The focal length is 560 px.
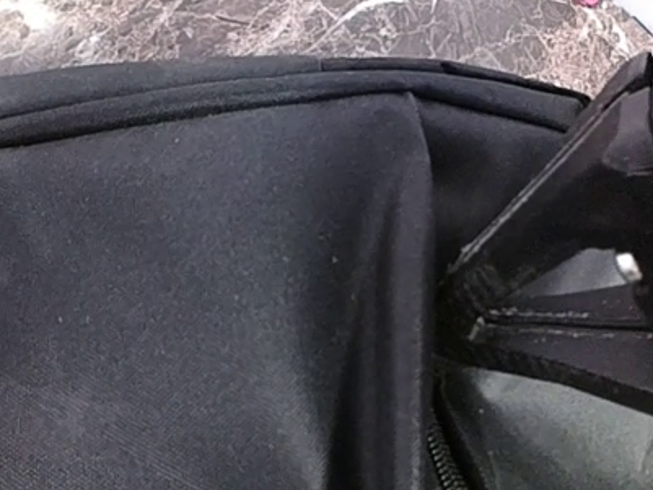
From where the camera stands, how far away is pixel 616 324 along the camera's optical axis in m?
0.11

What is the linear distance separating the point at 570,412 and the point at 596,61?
0.878 ft

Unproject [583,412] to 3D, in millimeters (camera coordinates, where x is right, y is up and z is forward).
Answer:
(67, -44, 131)

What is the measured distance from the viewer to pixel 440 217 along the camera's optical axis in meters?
0.14

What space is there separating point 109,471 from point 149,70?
97 millimetres

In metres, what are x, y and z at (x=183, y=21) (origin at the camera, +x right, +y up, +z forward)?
(-0.068, 0.103, 0.241)

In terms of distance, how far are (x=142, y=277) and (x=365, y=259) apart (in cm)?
4.9

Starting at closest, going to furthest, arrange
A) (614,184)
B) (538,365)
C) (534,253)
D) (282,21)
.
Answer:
(614,184) < (534,253) < (538,365) < (282,21)

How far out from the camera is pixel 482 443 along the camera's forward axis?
121mm

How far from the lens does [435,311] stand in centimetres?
12.3

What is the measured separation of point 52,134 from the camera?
0.12 meters

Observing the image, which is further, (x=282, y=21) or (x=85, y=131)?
(x=282, y=21)

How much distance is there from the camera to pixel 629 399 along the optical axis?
9.6 cm

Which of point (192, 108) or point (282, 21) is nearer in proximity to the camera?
point (192, 108)

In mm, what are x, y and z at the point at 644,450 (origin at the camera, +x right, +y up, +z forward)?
(88, -58, 131)

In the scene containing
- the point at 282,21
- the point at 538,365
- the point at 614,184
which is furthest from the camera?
the point at 282,21

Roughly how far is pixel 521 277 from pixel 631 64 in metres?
0.05

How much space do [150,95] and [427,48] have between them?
0.18 m

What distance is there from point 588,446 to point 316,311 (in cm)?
8.0

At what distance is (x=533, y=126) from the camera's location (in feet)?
0.54

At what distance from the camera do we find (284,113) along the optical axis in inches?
5.38

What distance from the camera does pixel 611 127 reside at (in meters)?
0.07

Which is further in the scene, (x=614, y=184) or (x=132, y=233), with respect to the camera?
(x=132, y=233)
